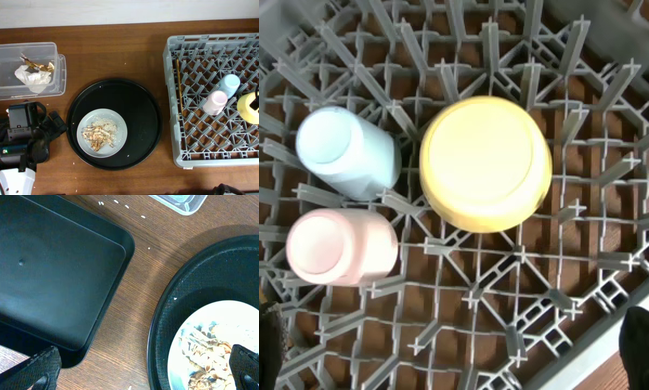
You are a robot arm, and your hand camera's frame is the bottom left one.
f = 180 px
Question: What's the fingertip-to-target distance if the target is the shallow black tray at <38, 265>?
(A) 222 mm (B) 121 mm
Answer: (A) 222 mm

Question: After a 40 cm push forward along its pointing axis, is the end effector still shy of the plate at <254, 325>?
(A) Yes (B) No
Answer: (B) No

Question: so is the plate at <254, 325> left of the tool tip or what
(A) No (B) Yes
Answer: (A) No

